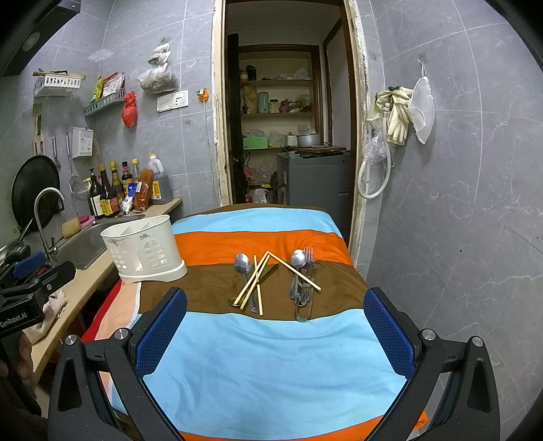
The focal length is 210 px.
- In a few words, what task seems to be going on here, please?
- Sorting utensils and chopsticks
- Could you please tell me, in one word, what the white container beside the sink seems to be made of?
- Plastic
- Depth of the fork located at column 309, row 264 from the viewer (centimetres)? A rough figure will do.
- As far as I can tell, the fork located at column 309, row 264 is 43 cm from the camera.
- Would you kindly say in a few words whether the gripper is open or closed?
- It is open
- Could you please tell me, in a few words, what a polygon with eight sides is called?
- An octagon
